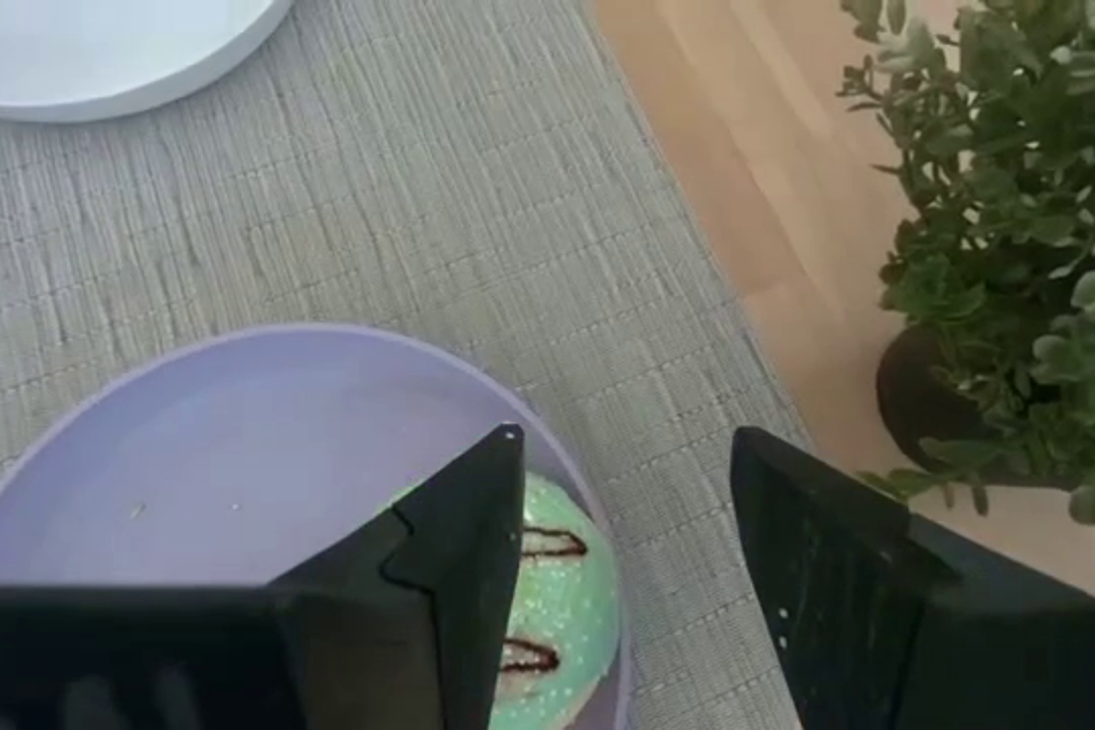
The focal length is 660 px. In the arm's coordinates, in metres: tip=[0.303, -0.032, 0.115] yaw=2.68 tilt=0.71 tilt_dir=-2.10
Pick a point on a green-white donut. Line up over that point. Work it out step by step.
Green-white donut: pixel (558, 591)
Spot straight below the gripper: (585, 535)
Offset right in the image ≈ -0.008 m
Offset up in the image ≈ -0.015 m
Image right, in the arm's axes = (cos(yaw), sin(yaw)) = (cos(2.68), sin(2.68)) = (-0.895, 0.445)
Image up, in the arm's axes = (-sin(yaw), cos(yaw)) = (-0.445, -0.895)
Move = offset right × image right + offset up × image up = -0.008 × (-0.895, 0.445) + (-0.015) × (-0.445, -0.895) = (0.014, 0.010) m
Target = tip + move = (0.303, -0.032) + (0.014, 0.010) = (0.317, -0.022) m
Length of the move = √(0.014² + 0.010²) = 0.017 m
Already lined up (within 0.02 m)? 0.017 < 0.02, so yes
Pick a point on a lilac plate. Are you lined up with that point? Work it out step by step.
Lilac plate: pixel (226, 467)
Spot straight below the gripper: (585, 535)
Offset right in the image ≈ -0.118 m
Offset up in the image ≈ 0.024 m
Image right, in the arm's axes = (cos(yaw), sin(yaw)) = (cos(2.68), sin(2.68)) = (-0.895, 0.445)
Image up, in the arm's axes = (-sin(yaw), cos(yaw)) = (-0.445, -0.895)
Move = offset right × image right + offset up × image up = -0.118 × (-0.895, 0.445) + 0.024 × (-0.445, -0.895) = (0.095, -0.074) m
Target = tip + move = (0.303, -0.032) + (0.095, -0.074) = (0.398, -0.106) m
Length of the move = √(0.095² + (-0.074)²) = 0.120 m
Lined up (within 0.02 m)? 0.120 ≥ 0.02, so no
